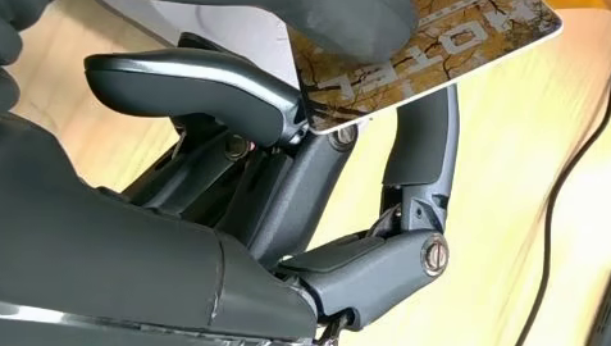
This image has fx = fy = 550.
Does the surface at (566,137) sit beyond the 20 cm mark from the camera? yes
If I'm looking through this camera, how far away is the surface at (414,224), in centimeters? 13.7 cm or so.
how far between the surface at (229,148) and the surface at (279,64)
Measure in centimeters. Around 10.0 cm.
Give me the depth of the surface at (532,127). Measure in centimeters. Depth: 32.8 cm.
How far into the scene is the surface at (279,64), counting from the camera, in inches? Its depth is about 9.7 in.
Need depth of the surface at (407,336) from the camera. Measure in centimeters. 31.6 cm from the camera.
